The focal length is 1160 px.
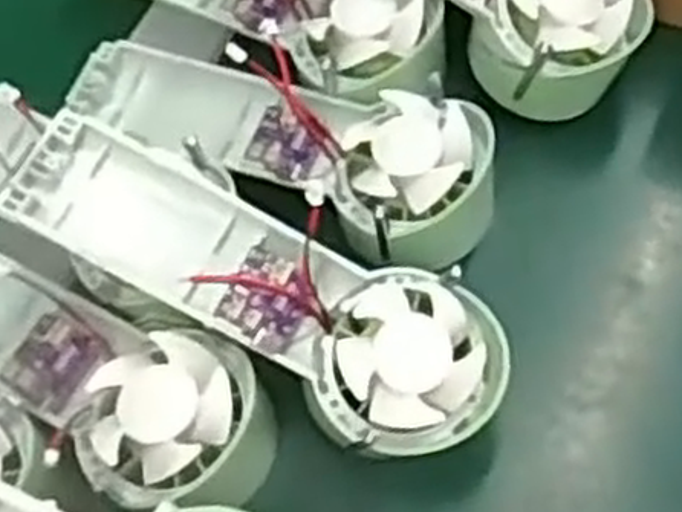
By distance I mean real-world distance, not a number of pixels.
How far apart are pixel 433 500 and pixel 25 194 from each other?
0.177 meters

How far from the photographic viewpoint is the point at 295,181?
0.450 metres

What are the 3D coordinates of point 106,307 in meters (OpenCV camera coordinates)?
(-0.083, 0.018, 0.431)

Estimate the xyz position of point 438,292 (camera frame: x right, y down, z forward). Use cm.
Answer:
(3.3, 1.2, 39.5)

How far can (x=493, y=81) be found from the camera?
1.545 feet

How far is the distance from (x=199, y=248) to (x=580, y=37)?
0.166 metres

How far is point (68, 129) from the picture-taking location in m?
0.405

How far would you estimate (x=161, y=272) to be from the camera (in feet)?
1.349

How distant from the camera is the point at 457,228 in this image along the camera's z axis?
0.456 m

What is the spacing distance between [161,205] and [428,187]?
3.74 inches

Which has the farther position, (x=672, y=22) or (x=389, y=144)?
(x=672, y=22)

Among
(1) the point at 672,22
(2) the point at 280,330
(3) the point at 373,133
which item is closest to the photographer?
(2) the point at 280,330

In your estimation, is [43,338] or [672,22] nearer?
[43,338]

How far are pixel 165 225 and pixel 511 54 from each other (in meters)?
0.148

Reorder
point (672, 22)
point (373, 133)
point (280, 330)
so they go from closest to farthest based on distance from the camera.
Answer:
point (280, 330) < point (373, 133) < point (672, 22)

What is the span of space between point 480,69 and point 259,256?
13.6cm

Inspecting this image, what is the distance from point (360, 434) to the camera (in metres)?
0.390

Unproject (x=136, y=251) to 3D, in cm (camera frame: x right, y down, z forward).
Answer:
(-6.9, -0.2, 41.1)

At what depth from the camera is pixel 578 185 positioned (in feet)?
1.626

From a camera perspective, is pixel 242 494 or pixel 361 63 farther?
pixel 361 63

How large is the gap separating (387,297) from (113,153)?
10.7 cm

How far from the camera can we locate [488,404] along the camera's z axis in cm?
39.8

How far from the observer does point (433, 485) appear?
42.6 cm
